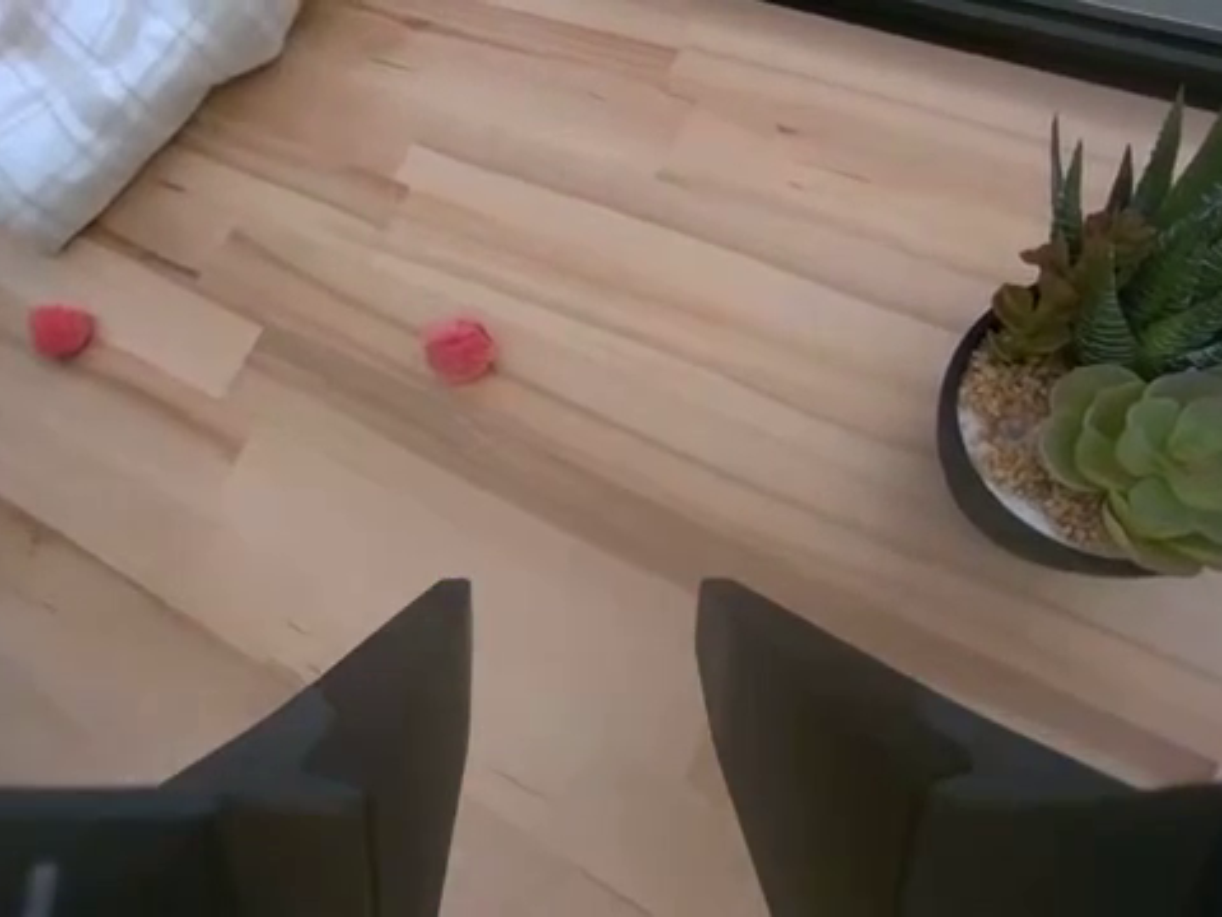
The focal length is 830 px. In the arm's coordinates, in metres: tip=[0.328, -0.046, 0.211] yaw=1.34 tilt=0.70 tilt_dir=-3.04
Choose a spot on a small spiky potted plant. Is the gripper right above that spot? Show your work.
Small spiky potted plant: pixel (1139, 421)
Going straight down, the gripper lands at: (696, 674)
Gap right in the image: about 0.134 m
Gap up in the image: about 0.067 m
Image right, in the arm's axes = (cos(yaw), sin(yaw)) = (cos(1.34), sin(1.34)) = (0.229, 0.973)
Image up, in the arm's axes = (-sin(yaw), cos(yaw)) = (-0.973, 0.229)
Move = gap right * image right + gap up * image up = 0.134 * (0.229, 0.973) + 0.067 * (-0.973, 0.229) = (-0.035, 0.146) m
New position = tip + move = (0.328, -0.046) + (-0.035, 0.146) = (0.293, 0.100) m
Distance to move = sqrt((-0.035)^2 + 0.146^2) = 0.150 m
Lined up (within 0.02 m)? 0.150 >= 0.02, so no
